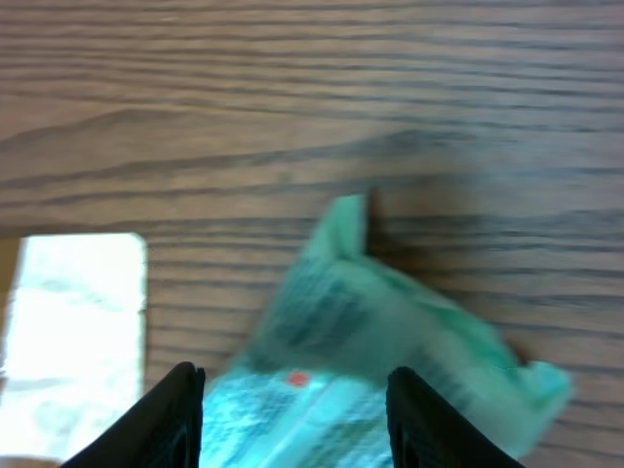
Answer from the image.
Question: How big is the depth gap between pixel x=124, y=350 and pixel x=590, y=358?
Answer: Approximately 3.2 centimetres.

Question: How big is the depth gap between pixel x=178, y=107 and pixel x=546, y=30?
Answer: Approximately 3.0 centimetres.

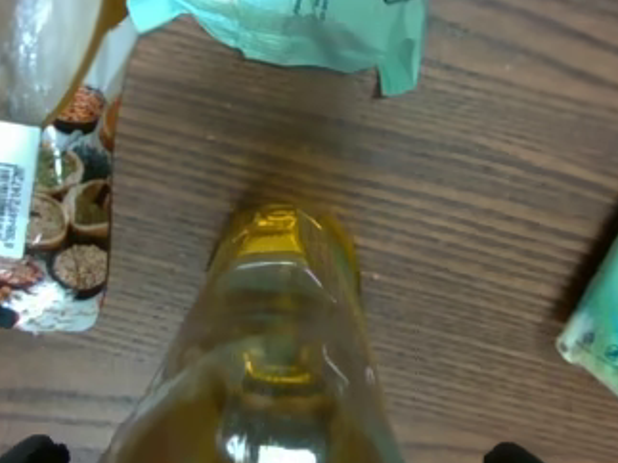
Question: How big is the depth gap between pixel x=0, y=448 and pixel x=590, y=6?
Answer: Approximately 3.1 centimetres.

